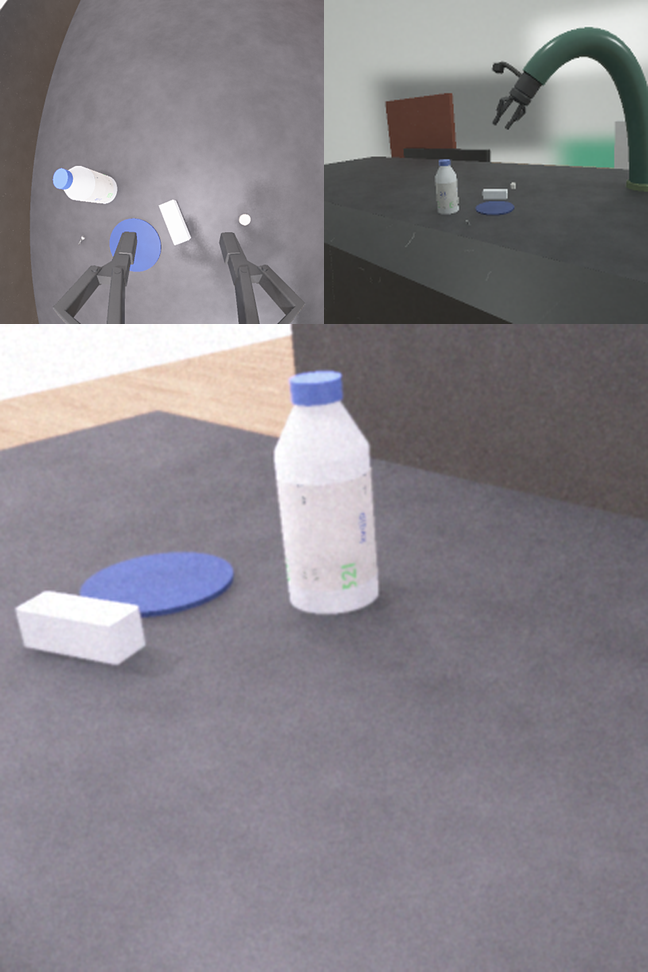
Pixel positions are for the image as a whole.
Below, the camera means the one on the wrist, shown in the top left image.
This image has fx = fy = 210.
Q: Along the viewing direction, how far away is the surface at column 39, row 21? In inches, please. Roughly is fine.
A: about 27 in
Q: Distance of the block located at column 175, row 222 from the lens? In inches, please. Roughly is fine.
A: about 14 in
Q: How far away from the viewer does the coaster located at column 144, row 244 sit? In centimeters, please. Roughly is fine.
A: about 37 cm
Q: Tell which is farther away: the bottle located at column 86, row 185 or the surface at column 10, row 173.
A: the surface at column 10, row 173
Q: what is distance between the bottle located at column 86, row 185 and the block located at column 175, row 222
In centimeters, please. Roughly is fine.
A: about 16 cm
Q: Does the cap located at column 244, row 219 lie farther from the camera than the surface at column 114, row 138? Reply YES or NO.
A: NO
